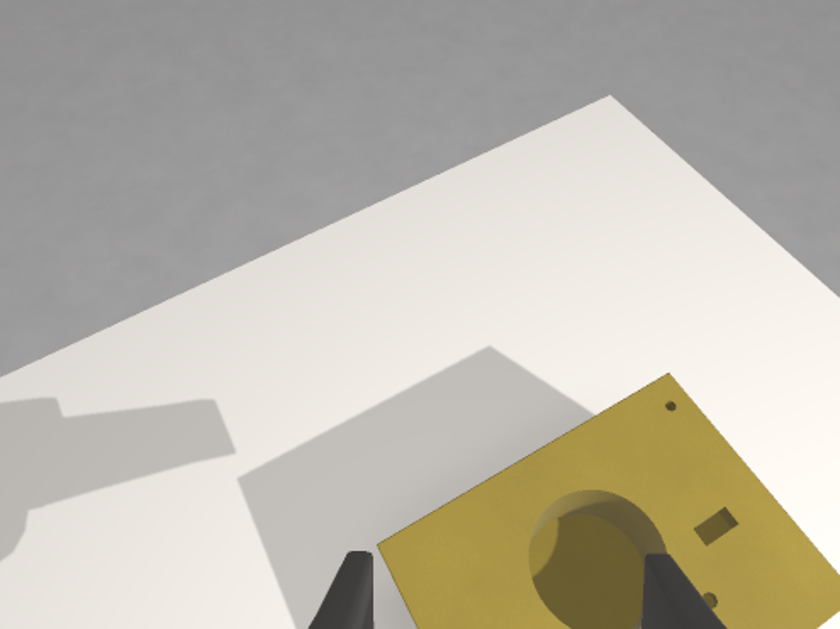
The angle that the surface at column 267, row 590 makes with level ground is 0°.
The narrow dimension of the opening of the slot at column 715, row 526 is 0.7 cm.
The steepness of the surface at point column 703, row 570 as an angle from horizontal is 0°.
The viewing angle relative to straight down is 32°.
